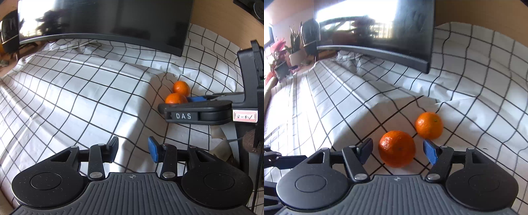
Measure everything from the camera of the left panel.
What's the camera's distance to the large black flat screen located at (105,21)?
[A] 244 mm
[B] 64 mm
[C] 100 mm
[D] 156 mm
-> [A] 244 mm
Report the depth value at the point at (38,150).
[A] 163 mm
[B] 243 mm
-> [A] 163 mm
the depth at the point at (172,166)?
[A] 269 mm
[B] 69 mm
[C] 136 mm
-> [B] 69 mm
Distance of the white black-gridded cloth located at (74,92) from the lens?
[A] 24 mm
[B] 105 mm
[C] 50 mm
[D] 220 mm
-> [D] 220 mm
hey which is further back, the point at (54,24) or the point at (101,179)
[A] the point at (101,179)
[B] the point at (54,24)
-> [B] the point at (54,24)
